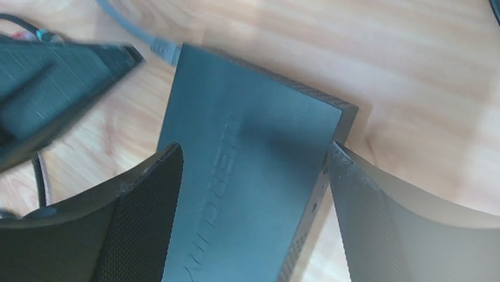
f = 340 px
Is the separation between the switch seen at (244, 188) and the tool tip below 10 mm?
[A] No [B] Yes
A
